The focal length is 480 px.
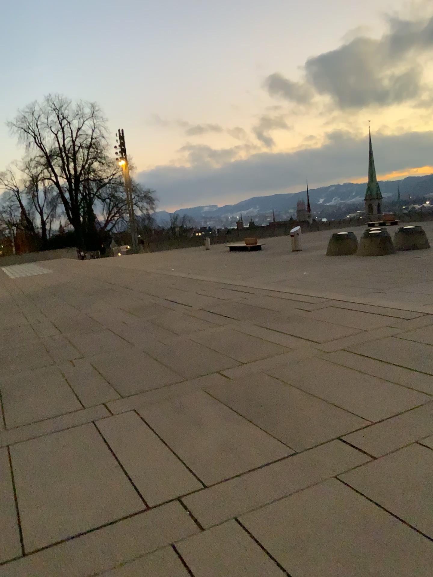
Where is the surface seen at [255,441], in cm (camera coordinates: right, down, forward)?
(30, 123, 371)

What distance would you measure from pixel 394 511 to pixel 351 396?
1.66m

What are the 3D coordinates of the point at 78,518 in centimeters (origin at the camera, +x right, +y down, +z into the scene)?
(-84, 146, 297)

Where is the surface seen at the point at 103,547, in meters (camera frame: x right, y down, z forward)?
(-0.62, 1.48, 2.68)

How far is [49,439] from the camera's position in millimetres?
4129

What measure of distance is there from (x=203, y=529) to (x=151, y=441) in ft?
4.15

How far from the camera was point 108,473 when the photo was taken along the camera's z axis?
11.4ft

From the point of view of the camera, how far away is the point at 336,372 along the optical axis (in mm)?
4965

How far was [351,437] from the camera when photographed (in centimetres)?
359

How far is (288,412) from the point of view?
13.7ft

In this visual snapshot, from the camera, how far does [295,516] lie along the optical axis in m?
2.75

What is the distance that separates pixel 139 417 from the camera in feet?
14.5

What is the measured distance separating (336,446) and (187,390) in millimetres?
1889

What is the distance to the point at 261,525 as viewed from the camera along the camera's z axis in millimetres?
2705

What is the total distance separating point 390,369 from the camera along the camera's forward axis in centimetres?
478
